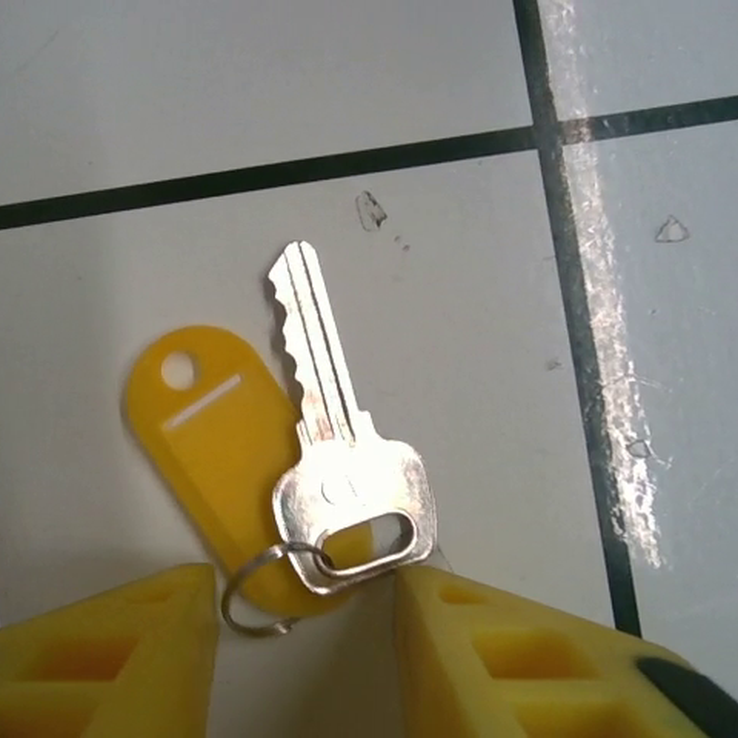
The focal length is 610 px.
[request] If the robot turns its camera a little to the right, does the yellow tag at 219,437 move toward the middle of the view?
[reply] no
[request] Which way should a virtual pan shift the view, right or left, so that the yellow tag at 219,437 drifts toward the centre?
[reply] left
